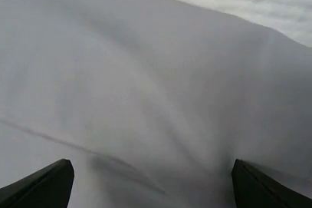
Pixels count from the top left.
What distance lies between the cloth located at (x=165, y=84) and the tips of the gripper?
~42 mm
